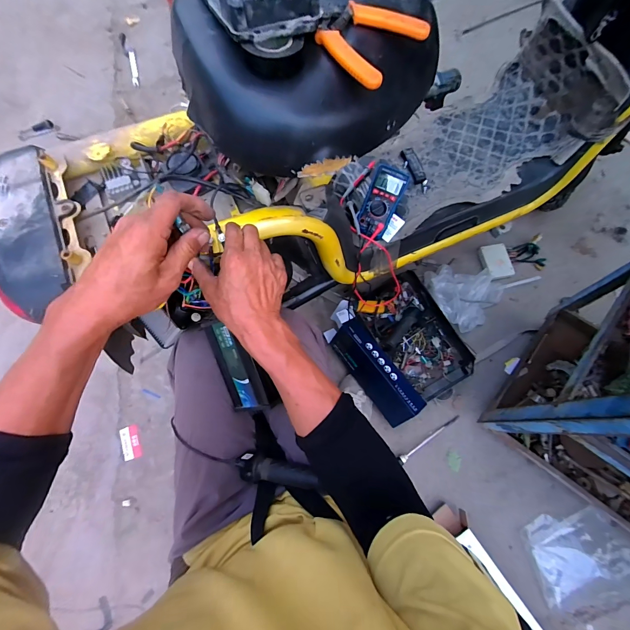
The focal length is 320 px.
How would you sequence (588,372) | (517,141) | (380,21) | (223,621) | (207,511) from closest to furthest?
1. (223,621)
2. (380,21)
3. (207,511)
4. (588,372)
5. (517,141)

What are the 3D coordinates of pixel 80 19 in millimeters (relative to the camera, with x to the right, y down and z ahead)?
(-999, -1258, 1425)

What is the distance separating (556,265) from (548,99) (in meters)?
0.49

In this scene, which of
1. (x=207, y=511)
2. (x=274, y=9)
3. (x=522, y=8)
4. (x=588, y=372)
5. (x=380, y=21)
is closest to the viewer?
(x=274, y=9)

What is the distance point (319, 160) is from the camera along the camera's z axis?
0.35 m

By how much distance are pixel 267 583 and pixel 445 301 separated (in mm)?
816

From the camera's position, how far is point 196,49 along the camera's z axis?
0.34 m

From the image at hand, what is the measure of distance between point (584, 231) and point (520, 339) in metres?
0.41

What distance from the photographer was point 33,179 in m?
0.46

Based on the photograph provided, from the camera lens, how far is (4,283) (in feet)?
1.34

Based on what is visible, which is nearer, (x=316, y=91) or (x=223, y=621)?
(x=223, y=621)

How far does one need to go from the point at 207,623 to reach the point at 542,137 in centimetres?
96.0

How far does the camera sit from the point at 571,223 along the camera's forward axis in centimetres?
98.2

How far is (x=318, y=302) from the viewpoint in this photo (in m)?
1.02

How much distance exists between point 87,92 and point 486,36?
1.55 m

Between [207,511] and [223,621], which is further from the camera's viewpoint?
[207,511]

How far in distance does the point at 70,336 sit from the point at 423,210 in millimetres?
624

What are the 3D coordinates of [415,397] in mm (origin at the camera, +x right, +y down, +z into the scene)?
(258, 213, 802)

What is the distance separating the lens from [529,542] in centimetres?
74.9

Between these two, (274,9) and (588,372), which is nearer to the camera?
(274,9)

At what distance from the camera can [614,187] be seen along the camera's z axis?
100.5cm

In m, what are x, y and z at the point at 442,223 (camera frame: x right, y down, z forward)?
(0.279, -0.198, 0.692)

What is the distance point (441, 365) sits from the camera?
2.936ft
